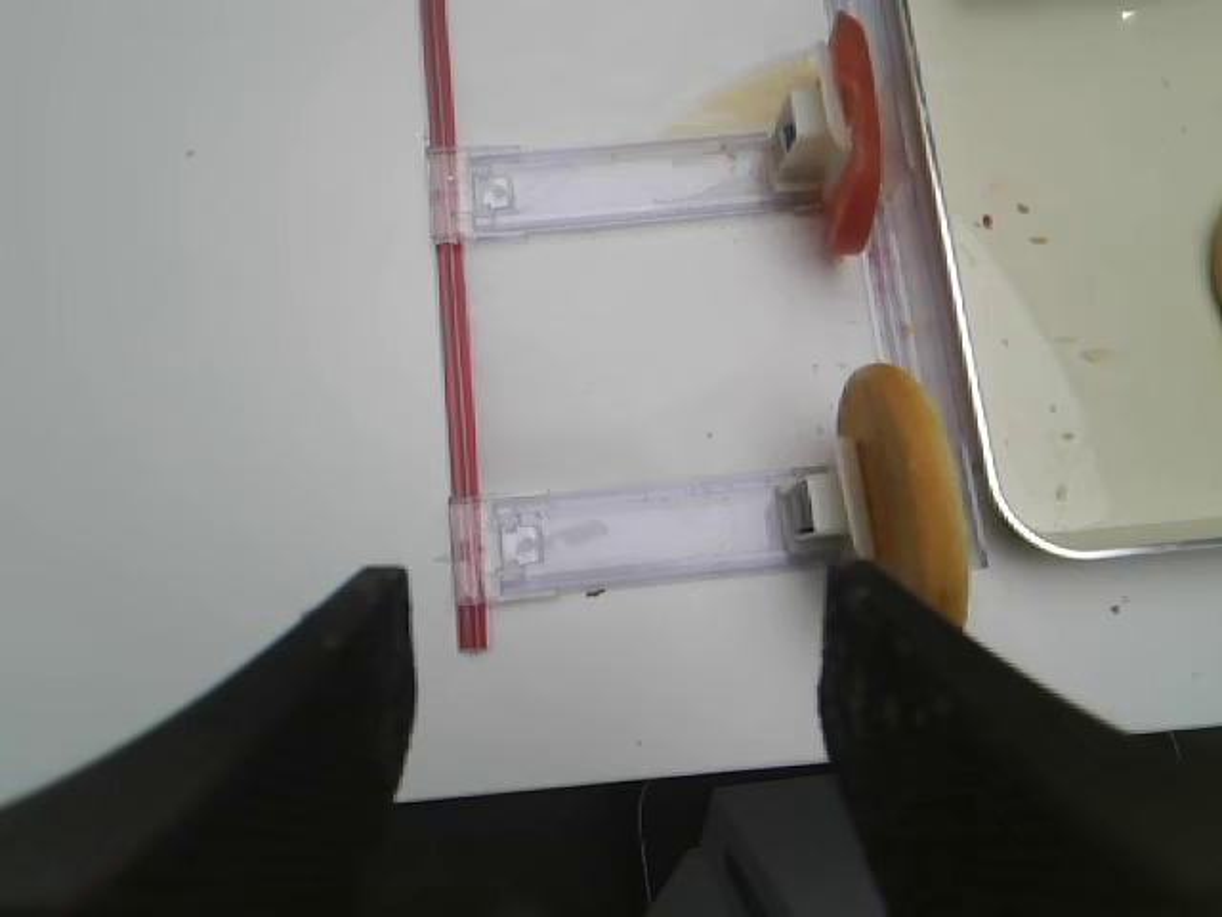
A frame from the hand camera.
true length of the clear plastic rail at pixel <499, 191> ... 133mm
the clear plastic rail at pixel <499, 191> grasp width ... 33mm
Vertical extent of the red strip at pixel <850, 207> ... 54mm
